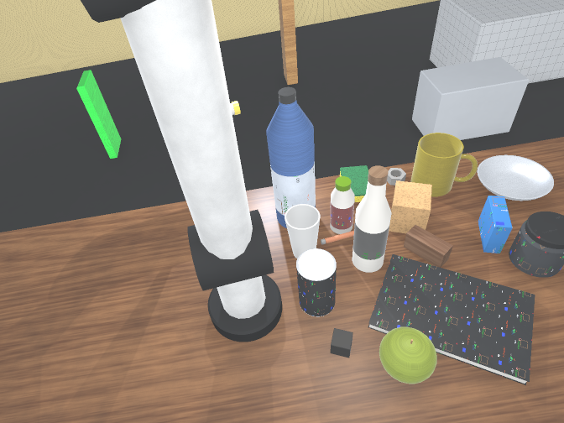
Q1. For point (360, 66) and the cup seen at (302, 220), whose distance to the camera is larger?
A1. point (360, 66)

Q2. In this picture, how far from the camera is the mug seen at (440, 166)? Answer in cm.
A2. 87.0

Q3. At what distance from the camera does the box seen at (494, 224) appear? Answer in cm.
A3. 76.8

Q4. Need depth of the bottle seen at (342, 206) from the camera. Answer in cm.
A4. 81.6

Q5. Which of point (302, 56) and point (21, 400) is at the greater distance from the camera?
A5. point (302, 56)

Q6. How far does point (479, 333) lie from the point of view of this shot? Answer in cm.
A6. 68.9

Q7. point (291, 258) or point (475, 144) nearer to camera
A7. point (291, 258)

